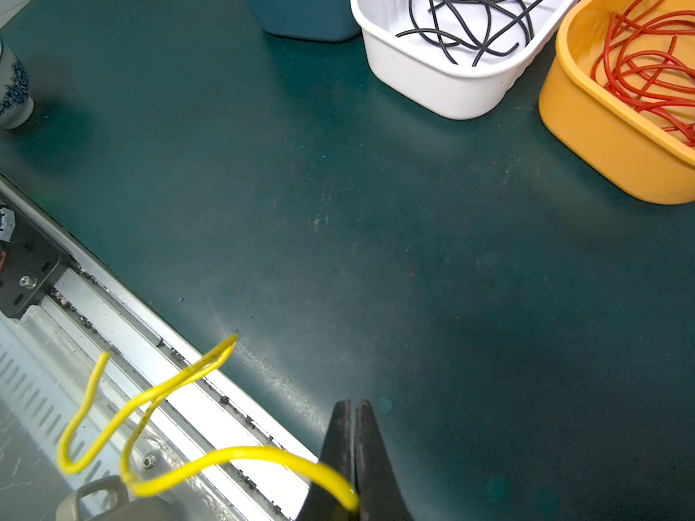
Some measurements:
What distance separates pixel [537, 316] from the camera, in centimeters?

21.8cm

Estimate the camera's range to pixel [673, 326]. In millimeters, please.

202mm

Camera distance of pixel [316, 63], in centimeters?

31.8cm

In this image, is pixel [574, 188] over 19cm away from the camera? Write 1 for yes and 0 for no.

1

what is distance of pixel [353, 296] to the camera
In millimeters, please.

244mm

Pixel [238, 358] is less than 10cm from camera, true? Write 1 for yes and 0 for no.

0

